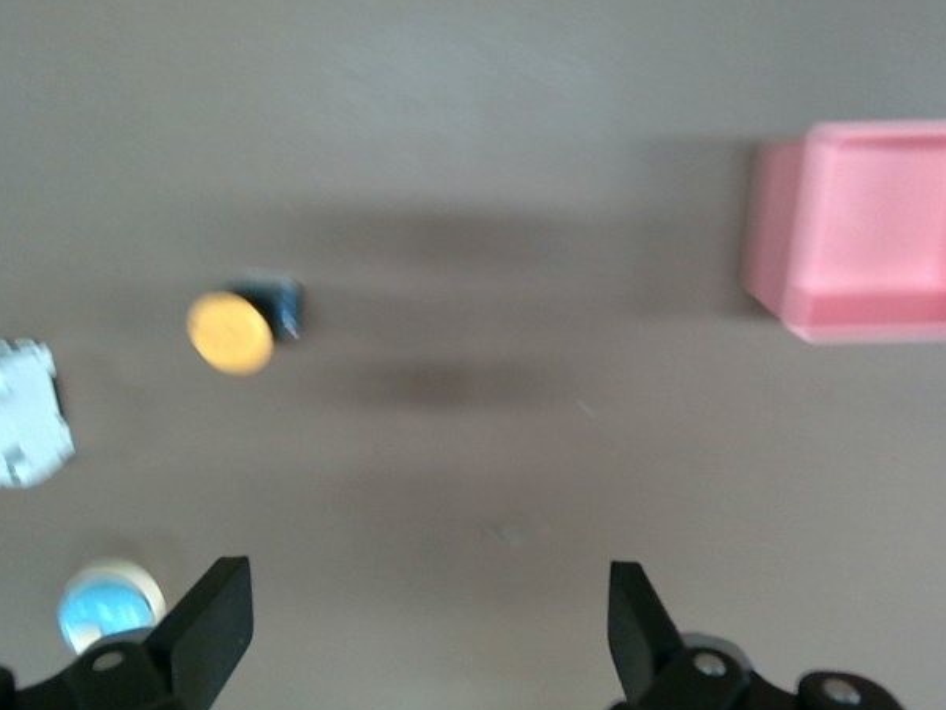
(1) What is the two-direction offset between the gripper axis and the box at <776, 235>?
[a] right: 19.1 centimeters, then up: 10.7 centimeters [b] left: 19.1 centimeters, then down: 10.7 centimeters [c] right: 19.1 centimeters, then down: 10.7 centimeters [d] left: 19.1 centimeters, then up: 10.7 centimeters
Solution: [a] right: 19.1 centimeters, then up: 10.7 centimeters
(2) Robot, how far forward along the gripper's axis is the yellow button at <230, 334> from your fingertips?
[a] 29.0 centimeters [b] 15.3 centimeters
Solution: [b] 15.3 centimeters
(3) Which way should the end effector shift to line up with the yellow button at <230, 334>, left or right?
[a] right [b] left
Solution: [b] left
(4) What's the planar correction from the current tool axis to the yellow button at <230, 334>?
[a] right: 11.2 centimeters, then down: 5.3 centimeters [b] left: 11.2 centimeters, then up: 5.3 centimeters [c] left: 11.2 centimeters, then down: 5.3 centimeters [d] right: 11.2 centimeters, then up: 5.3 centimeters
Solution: [b] left: 11.2 centimeters, then up: 5.3 centimeters
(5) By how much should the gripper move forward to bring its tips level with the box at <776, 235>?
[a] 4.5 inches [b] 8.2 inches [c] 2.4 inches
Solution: [b] 8.2 inches
